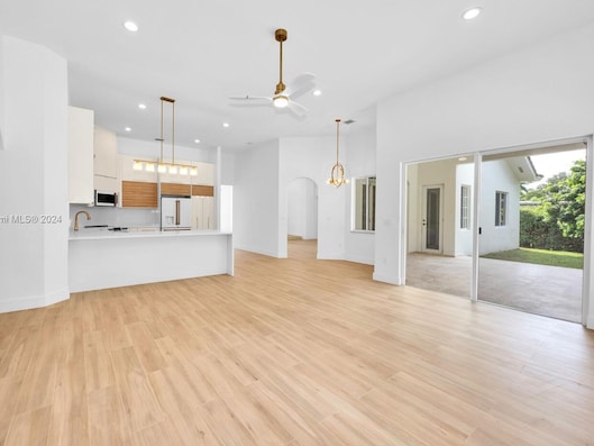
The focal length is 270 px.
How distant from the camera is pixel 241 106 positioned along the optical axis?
3.52 metres

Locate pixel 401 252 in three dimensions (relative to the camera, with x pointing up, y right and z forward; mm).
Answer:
(-528, 1869, 5052)

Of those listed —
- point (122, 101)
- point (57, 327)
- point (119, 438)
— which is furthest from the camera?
point (122, 101)

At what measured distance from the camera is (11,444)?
1.38 meters

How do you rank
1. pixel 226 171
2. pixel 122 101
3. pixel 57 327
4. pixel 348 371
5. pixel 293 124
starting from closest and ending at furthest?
1. pixel 348 371
2. pixel 57 327
3. pixel 122 101
4. pixel 293 124
5. pixel 226 171

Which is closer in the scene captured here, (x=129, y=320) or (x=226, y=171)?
(x=129, y=320)

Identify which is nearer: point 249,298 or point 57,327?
point 57,327

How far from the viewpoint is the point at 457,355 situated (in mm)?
2596

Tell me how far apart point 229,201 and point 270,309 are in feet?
23.7

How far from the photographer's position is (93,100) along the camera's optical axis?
4.82 m

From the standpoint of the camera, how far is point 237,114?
575 centimetres

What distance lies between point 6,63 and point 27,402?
12.8 feet

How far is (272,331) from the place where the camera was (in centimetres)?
293

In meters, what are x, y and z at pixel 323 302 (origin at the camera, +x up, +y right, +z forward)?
(-1.15, 0.37, 3.96)

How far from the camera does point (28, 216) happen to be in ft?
10.7

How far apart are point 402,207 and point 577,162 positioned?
7.26 ft

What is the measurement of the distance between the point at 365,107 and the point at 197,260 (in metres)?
4.56

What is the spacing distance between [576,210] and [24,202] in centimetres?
744

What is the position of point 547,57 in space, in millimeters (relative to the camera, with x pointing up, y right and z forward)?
(2027, 3049, 3512)

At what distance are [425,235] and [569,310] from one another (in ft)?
18.2

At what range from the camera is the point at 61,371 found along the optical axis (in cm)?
205

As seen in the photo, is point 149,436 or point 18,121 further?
point 18,121

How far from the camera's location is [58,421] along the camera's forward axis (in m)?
1.55
